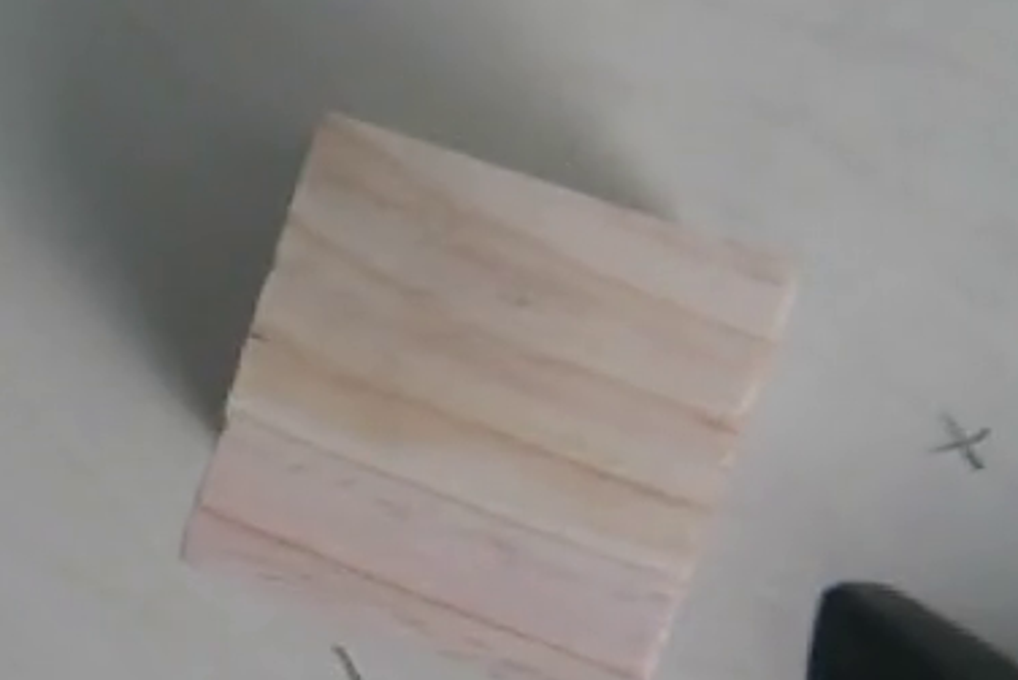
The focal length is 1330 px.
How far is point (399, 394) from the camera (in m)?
0.166
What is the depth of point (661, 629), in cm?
16.4
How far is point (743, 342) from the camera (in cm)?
16.1
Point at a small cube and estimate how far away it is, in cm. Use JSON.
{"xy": [499, 369], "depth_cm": 16.5}
